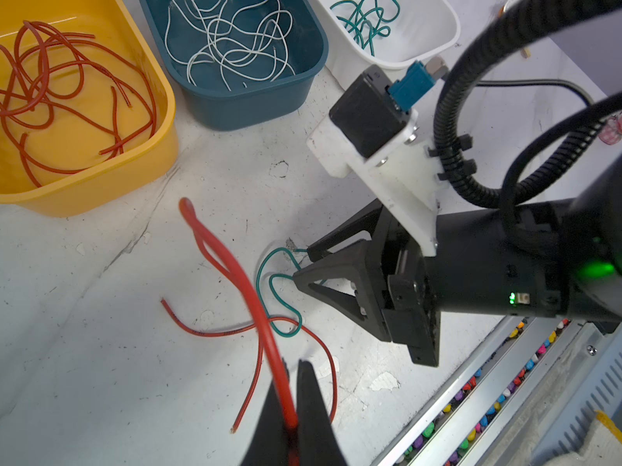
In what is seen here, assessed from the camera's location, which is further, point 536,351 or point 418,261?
point 536,351

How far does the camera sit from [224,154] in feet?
0.930

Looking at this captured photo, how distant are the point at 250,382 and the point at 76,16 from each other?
16.37 inches

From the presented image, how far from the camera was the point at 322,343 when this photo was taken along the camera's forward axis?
0.821 ft

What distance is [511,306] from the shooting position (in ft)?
0.458

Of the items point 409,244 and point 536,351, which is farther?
point 536,351

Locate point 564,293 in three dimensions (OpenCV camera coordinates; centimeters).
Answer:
(11.5, 2.6, 12.8)

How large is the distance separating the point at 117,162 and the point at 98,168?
0.044ft

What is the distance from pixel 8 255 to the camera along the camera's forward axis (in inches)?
8.36

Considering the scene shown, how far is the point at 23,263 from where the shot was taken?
0.214m

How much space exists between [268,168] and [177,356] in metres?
0.192

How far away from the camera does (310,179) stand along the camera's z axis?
298mm

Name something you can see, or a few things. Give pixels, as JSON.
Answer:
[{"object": "dark green cable", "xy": [273, 278]}, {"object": "red cable", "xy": [227, 263]}]

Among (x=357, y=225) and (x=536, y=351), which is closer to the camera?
(x=357, y=225)

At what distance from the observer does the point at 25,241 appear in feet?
0.716

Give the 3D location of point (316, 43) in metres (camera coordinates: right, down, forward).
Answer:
(0.005, -0.193, 0.283)

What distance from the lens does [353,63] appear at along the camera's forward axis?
29.8cm

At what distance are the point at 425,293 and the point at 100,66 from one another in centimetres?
35.9
